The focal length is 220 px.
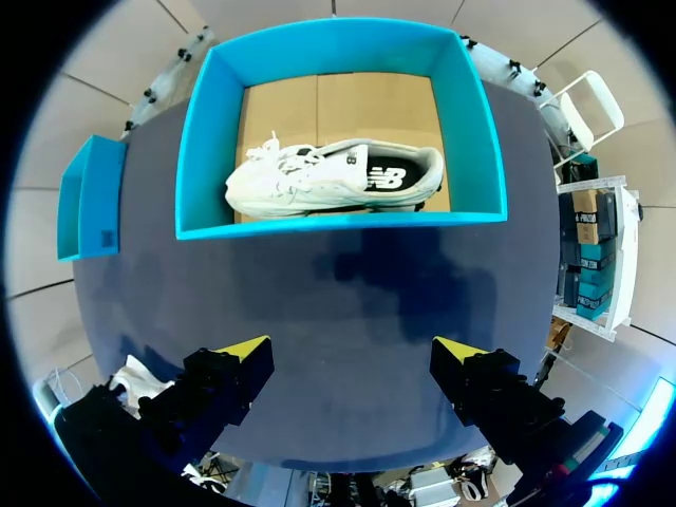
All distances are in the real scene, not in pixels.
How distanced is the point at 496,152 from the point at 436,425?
542mm

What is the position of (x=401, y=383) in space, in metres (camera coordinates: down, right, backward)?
(0.235, 0.093, -0.368)

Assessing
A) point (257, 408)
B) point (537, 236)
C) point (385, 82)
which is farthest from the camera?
point (257, 408)

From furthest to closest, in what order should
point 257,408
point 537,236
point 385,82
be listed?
point 257,408 → point 537,236 → point 385,82

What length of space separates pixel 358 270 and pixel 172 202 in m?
0.389

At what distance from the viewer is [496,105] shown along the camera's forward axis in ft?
1.005

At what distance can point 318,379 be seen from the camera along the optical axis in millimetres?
364

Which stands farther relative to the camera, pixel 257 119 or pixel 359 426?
pixel 359 426

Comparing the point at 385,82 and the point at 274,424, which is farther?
the point at 274,424

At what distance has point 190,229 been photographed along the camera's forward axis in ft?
0.701

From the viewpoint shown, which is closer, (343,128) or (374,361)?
(343,128)

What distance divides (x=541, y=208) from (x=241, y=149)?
59.3cm

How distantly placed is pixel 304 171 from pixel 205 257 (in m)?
0.251

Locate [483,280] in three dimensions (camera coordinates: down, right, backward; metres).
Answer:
(0.037, 0.233, -0.348)

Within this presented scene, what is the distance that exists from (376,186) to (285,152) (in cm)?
12.6

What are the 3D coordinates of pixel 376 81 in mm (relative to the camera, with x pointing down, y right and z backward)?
(-317, 43, -301)

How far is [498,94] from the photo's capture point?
0.302 meters

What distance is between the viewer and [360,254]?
34.0cm

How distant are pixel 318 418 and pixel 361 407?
0.323 feet

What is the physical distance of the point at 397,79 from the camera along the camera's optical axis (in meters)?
0.300

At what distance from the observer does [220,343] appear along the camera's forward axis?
35.6cm

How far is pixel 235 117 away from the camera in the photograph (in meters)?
0.289

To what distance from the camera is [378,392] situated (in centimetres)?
36.9
